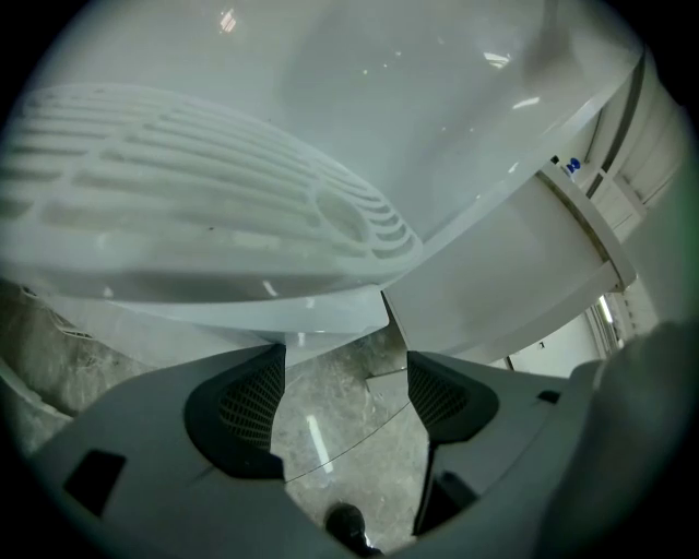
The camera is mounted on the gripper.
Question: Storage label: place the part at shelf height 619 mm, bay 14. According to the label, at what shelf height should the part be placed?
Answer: The part should be placed at a shelf height of 619 mm.

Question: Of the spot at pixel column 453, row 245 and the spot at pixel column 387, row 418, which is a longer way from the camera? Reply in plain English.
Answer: Of the spot at pixel column 453, row 245 and the spot at pixel column 387, row 418, the one farther from the camera is the spot at pixel column 387, row 418.

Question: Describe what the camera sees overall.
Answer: A large glossy white object with a slotted, vent-like panel fills the top of the view. Below it, two gripper fingers with dark textured pads reach in over a shiny grey floor, and a pale curved panel or surface sits to the right.

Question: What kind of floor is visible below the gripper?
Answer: A shiny grey concrete-like floor

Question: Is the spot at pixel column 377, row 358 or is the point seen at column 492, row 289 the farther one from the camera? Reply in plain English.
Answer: Of the spot at pixel column 377, row 358 and the point seen at column 492, row 289, the camera is farther from the spot at pixel column 377, row 358.

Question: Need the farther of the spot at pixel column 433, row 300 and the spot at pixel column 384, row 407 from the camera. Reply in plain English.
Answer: Comparing the spot at pixel column 433, row 300 with the spot at pixel column 384, row 407, the object at greater depth is the spot at pixel column 384, row 407.

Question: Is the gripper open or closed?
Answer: Open

